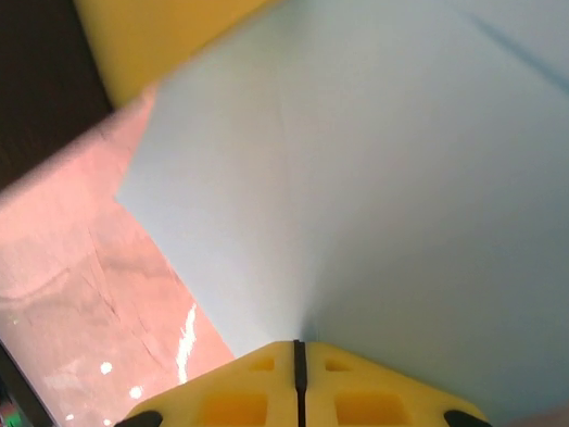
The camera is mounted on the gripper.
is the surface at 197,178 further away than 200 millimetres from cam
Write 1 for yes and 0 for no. 0
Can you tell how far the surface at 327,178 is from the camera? around 77 millimetres
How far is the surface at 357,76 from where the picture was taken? around 67 millimetres
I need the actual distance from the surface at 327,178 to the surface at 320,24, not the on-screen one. around 26 millimetres
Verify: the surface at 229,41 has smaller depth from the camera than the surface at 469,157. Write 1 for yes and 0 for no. 0
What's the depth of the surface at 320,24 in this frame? around 69 millimetres
